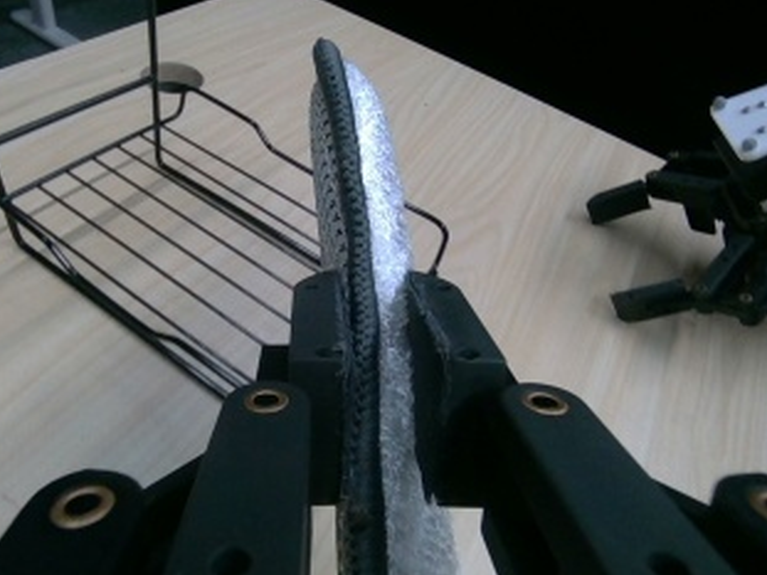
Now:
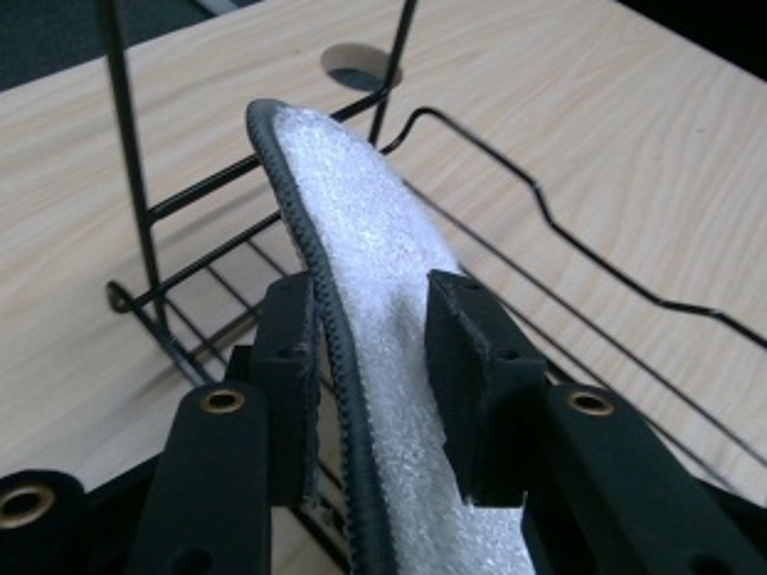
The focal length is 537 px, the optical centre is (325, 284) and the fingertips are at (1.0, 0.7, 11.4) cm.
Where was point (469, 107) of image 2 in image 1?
[252, 99]
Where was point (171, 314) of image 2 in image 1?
[21, 219]
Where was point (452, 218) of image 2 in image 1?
[232, 165]
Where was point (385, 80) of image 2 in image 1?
[151, 66]
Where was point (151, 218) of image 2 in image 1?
out of view
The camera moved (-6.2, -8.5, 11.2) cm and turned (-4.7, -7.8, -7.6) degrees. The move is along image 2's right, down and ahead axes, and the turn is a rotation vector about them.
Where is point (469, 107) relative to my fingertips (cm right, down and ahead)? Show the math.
Match in image 1: (252, 99)
Lens distortion: small
Without the rotation = (252, 99) rotated by (4.7, 7.8, 7.6) degrees = (353, 46)
Disparity in x = 353 - 469 = -116 px
Pixels from centre = 353 - 325 = 28 px
Depth = (focal length * move right - pixels from centre * move ahead) / disparity = (537 * (-6.2) - 28 * 11.2) / (-116) = (-3329.4 - 313.6) / (-116) = -3643 / (-116) = 31.4 cm
Right of the camera = (x - centre x) * depth / focal length = (469 - 325) * 31.4 / 537 = 8.4 cm
Down from the camera = (y - centre y) * depth / focal length = (107 - 284) * 31.4 / 537 = -10.3 cm
From the fingertips = (right, down, depth) - fingertips = (8.4, -10.3, 31.4) - (1.0, 0.7, 11.4) = (7.4, -11.0, 20.0) cm
Between the fingers? no
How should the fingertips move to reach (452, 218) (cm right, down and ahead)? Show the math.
Match in image 1: (232, 165)
Lens distortion: small
Without the rotation = (232, 165) rotated by (4.7, 7.8, 7.6) degrees = (324, 113)
Disparity in x = 324 - 452 = -128 px
Pixels from centre = 324 - 325 = -1 px
Depth = (focal length * move right - pixels from centre * move ahead) / disparity = (537 * (-6.2) - (-1) * 11.2) / (-128) = (-3329.4 - (-11.2)) / (-128) = -3318.2 / (-128) = 25.9 cm
Right of the camera = (x - centre x) * depth / focal length = (452 - 325) * 25.9 / 537 = 6.1 cm
Down from the camera = (y - centre y) * depth / focal length = (218 - 284) * 25.9 / 537 = -3.2 cm
From the fingertips = (right, down, depth) - fingertips = (6.1, -3.2, 25.9) - (1.0, 0.7, 11.4) = (5.1, -3.9, 14.5) cm
Between the fingers? no
